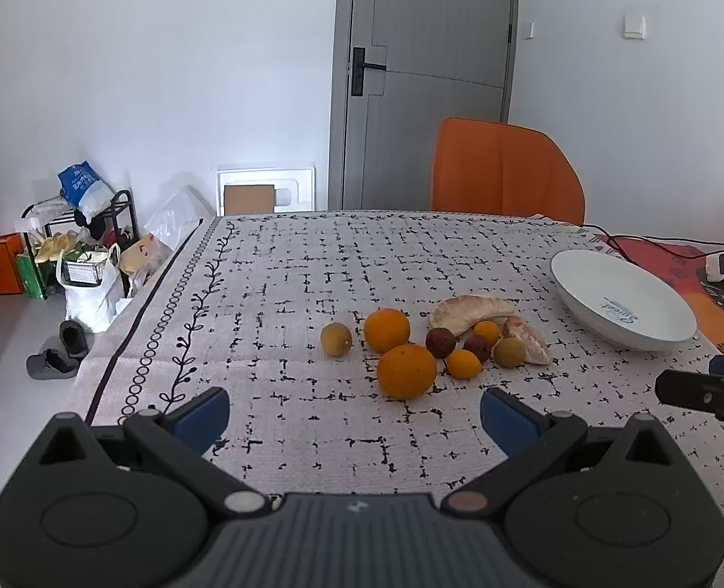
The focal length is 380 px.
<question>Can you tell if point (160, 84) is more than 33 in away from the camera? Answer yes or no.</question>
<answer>Yes</answer>
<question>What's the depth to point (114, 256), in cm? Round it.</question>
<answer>139 cm</answer>
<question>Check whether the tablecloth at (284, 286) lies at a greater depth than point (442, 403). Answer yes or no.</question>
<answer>Yes</answer>
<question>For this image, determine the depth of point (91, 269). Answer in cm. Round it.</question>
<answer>131 cm</answer>
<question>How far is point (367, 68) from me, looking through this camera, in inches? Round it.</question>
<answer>59 in</answer>
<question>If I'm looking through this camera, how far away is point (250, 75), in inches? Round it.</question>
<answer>57 in</answer>
